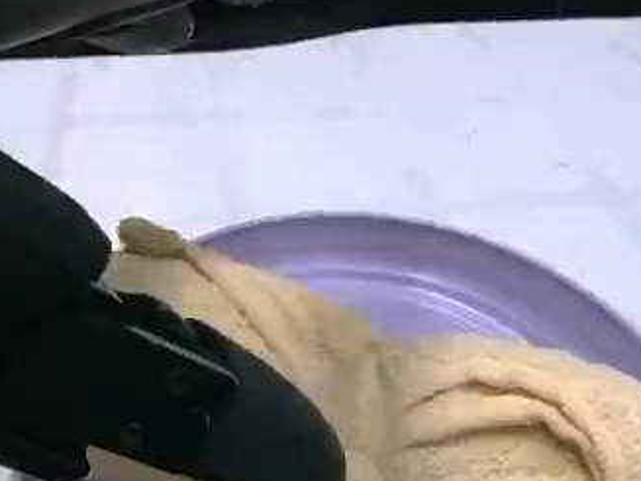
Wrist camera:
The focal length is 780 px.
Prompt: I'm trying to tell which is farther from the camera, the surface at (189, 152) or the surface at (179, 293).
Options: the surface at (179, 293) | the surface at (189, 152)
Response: the surface at (189, 152)

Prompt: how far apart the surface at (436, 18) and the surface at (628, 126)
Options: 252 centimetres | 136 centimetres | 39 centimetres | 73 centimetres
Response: 39 centimetres

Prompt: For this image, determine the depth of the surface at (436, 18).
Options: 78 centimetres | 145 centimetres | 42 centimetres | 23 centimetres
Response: 78 centimetres

